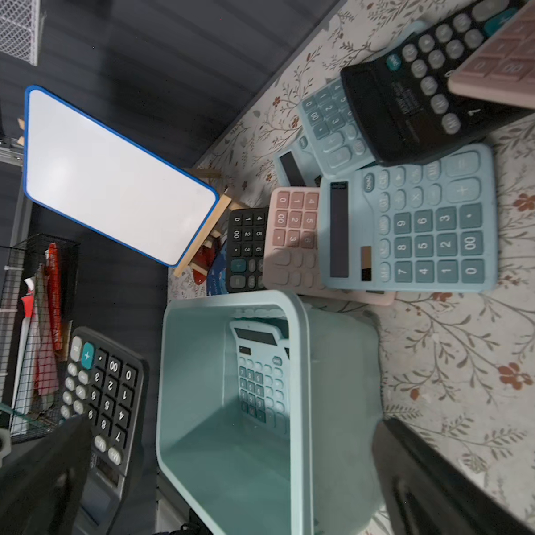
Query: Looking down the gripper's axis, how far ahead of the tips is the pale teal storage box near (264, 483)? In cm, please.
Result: 15.1 centimetres
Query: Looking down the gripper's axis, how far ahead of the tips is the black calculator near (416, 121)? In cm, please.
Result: 22.3 centimetres
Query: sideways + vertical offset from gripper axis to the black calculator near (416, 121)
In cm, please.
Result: right: 15.5 centimetres and up: 7.3 centimetres
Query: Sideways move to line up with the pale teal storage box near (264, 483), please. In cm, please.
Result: right: 3.4 centimetres
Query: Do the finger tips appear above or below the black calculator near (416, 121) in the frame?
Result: below
